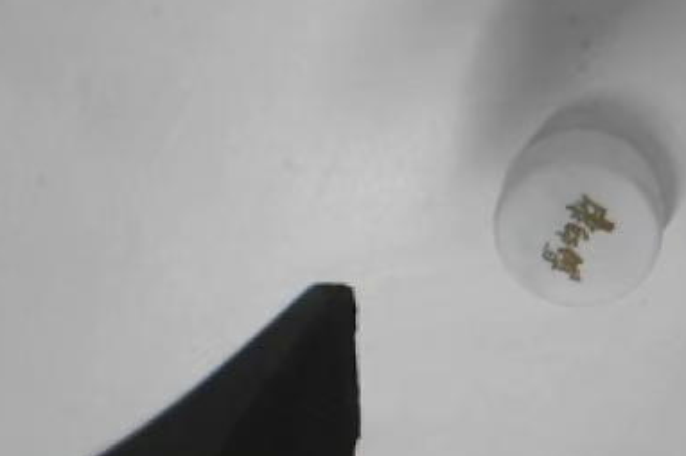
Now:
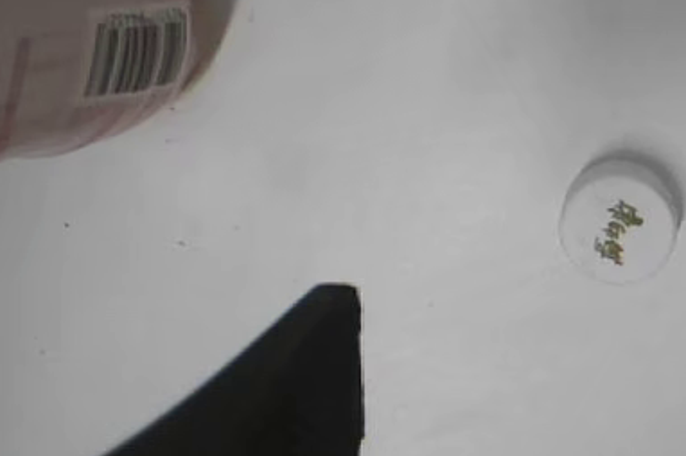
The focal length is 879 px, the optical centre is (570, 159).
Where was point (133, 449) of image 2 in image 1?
on the gripper
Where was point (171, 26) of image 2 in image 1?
out of view
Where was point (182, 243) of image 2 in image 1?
out of view
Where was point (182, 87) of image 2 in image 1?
out of view
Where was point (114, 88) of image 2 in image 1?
out of view
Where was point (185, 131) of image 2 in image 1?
out of view
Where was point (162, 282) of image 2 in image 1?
out of view
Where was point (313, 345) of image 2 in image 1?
on the gripper
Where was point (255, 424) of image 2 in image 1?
on the gripper
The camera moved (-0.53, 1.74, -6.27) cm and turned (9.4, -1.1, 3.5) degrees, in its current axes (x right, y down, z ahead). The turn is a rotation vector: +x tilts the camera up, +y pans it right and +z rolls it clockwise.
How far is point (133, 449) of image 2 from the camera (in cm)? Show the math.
Match in image 1: it moves with the camera, so can't triangulate
Depth by eye ≈ 8.0 cm
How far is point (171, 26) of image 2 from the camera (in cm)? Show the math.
Match in image 1: out of view, so can't triangulate
Depth by eye ≈ 19.0 cm
